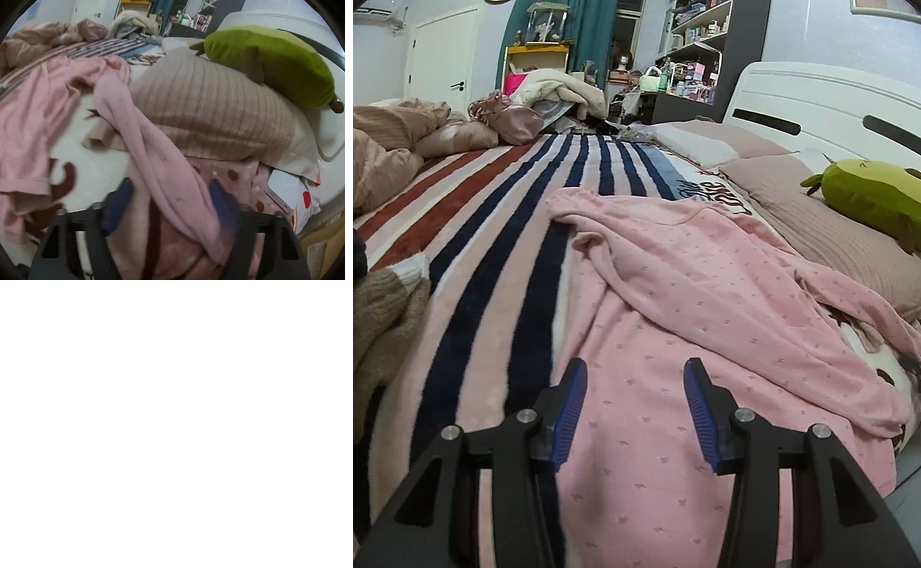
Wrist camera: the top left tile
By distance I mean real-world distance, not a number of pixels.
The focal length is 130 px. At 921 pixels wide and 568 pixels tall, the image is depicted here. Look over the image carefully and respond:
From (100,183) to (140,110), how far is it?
0.306ft

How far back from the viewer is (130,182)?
113mm

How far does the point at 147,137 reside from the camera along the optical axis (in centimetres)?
11.7

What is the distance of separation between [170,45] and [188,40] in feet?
0.808

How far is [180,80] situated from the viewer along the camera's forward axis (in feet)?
0.489

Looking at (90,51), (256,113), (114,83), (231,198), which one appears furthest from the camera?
(90,51)

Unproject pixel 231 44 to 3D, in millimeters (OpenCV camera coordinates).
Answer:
(129, -214, 193)

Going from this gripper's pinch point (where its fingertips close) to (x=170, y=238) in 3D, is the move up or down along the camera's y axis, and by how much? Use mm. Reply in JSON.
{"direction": "down", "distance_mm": 42}

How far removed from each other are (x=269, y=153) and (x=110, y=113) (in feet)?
0.750

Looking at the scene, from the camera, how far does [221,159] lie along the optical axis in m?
0.165

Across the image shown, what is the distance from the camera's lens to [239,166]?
163mm

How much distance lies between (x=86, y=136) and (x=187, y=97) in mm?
134

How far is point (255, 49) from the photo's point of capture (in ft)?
0.480

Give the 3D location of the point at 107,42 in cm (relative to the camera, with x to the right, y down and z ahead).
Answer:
(-46.9, -78.5, 68.9)

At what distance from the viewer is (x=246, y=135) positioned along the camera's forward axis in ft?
0.476

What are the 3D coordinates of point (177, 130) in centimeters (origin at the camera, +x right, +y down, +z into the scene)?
(0.9, -1.8, 15.2)

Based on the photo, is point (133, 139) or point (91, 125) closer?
point (133, 139)

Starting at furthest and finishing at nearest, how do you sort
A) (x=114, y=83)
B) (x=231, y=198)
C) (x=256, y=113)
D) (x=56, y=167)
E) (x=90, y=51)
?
(x=90, y=51), (x=114, y=83), (x=256, y=113), (x=56, y=167), (x=231, y=198)

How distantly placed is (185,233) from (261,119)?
0.514 feet

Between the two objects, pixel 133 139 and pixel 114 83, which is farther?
pixel 114 83

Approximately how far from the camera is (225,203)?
0.266ft

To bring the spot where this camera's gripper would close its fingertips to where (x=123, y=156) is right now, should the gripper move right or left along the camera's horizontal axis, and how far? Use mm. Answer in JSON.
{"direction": "left", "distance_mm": 51}

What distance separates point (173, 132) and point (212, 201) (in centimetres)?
8.7

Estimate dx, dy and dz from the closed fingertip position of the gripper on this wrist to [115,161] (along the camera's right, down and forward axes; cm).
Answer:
(-5.9, -2.0, 0.3)

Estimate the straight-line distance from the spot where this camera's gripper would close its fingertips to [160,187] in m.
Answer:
0.029

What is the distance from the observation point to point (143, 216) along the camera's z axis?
102mm

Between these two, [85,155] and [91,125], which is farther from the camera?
[91,125]
